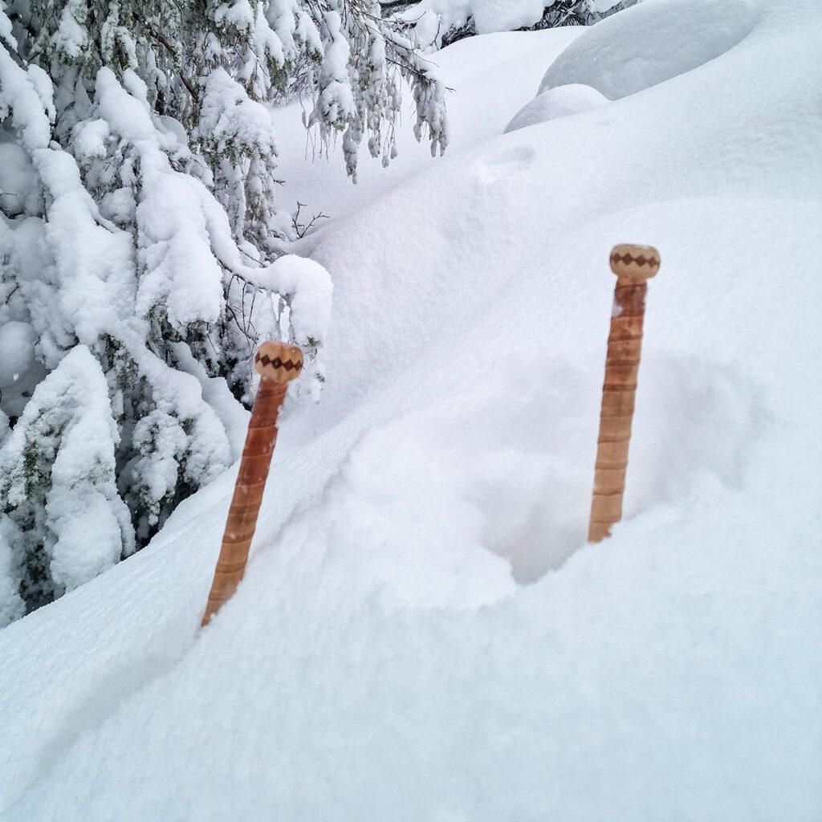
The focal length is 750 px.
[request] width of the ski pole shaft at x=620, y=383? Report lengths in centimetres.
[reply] roughly 2.8 centimetres
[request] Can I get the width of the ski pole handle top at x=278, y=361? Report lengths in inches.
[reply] roughly 1.8 inches
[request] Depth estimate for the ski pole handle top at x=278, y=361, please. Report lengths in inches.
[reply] roughly 28.4 inches
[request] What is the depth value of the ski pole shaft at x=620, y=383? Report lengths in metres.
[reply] roughly 0.711 metres
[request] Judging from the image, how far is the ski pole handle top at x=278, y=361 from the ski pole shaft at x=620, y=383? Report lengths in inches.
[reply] roughly 12.9 inches
